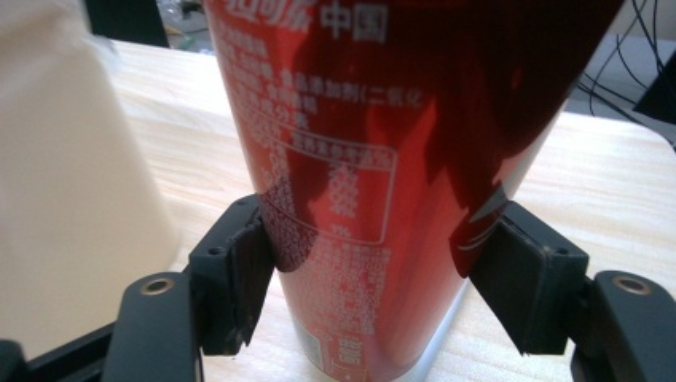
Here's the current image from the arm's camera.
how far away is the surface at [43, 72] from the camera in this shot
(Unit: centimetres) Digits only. 10.4
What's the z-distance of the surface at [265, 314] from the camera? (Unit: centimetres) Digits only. 17.3
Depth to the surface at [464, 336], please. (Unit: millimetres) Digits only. 165
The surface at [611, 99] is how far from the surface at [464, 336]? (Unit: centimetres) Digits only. 181.0
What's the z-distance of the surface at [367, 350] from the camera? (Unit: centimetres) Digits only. 8.9
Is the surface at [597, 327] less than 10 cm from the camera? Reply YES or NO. YES
